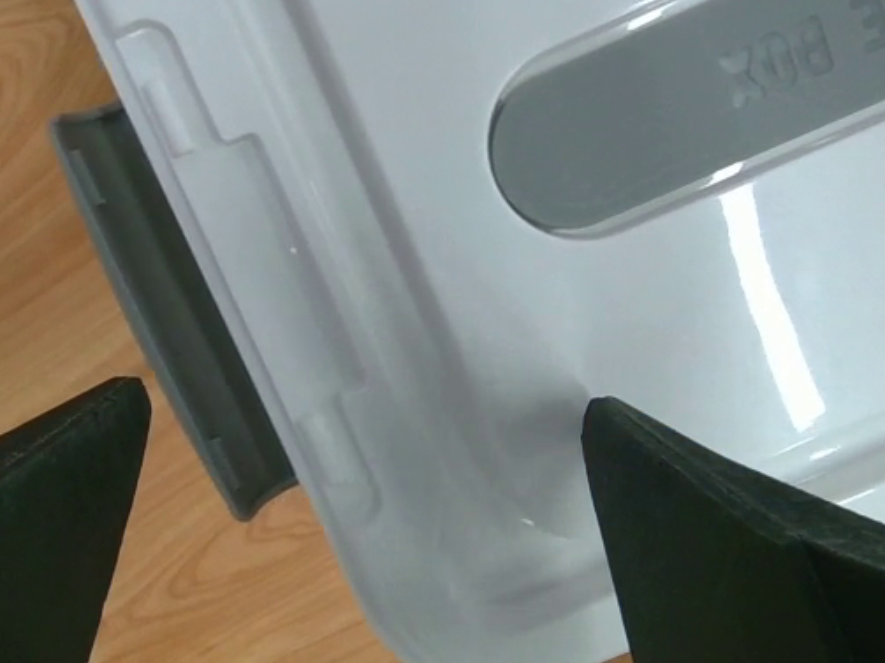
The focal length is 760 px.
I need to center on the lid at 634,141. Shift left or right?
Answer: right
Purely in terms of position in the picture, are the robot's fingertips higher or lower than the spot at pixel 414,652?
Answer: higher
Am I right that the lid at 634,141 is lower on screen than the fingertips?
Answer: no
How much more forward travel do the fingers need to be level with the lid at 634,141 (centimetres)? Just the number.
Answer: 3.6
